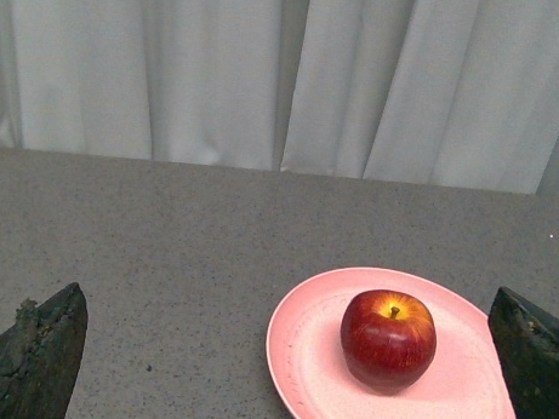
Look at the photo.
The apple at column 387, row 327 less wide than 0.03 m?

no

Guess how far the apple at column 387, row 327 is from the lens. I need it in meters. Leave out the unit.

0.383

